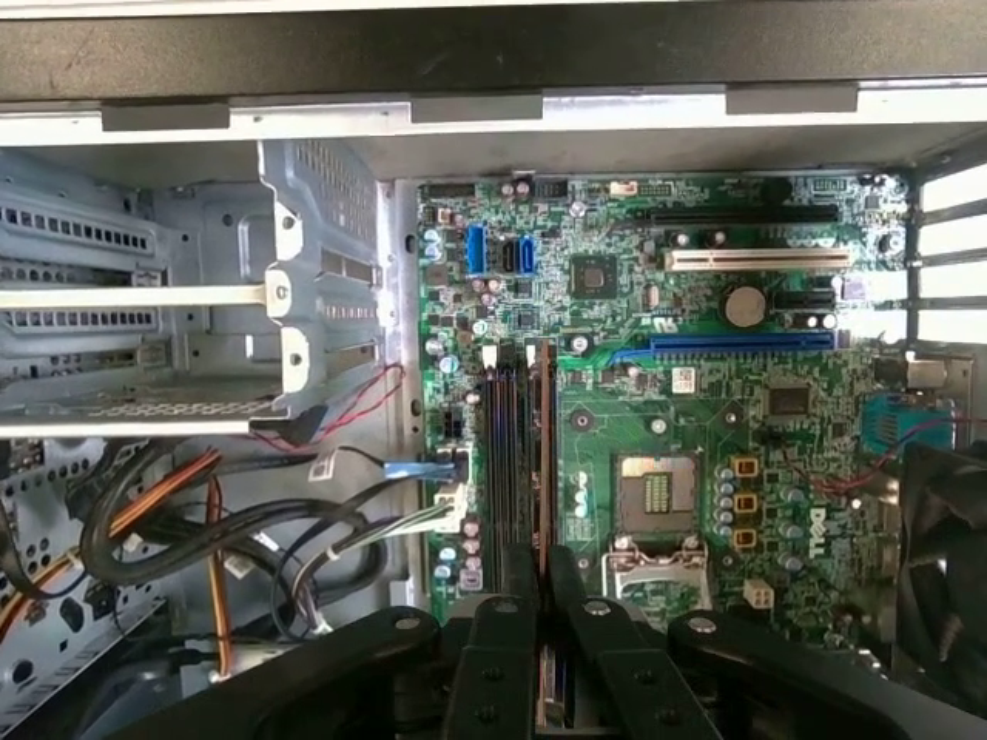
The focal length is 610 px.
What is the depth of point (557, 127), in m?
0.149
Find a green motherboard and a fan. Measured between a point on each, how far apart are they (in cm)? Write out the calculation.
Green motherboard: pixel (700, 307), depth ≈ 30.4 cm
Fan: pixel (944, 484), depth ≈ 24.0 cm
Difference across the image ≈ 10.9 cm
Depth difference = 30.4 − 24.0 = 6.4 cm
Total distance = √(difference across the image² + depth difference²) = √(10.9² + 6.4²) = 12.6 cm
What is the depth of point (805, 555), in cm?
31.6
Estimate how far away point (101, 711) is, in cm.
25.5
